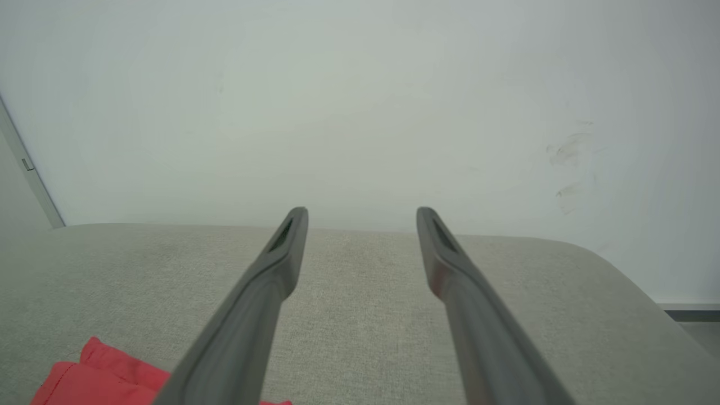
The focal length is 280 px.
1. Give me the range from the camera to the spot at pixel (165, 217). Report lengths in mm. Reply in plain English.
Along the camera's viewing axis, the spot at pixel (165, 217) is 768 mm out.
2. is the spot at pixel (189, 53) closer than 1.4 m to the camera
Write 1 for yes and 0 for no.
1
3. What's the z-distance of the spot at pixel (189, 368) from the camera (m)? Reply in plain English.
The camera is separated from the spot at pixel (189, 368) by 0.054 m.
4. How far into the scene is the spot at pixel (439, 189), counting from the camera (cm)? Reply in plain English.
The distance between the lens and the spot at pixel (439, 189) is 62.9 cm.
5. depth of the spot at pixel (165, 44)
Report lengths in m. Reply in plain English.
From where the picture was taken, the spot at pixel (165, 44) is about 0.585 m away.
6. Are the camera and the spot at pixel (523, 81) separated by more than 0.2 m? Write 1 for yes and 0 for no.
1
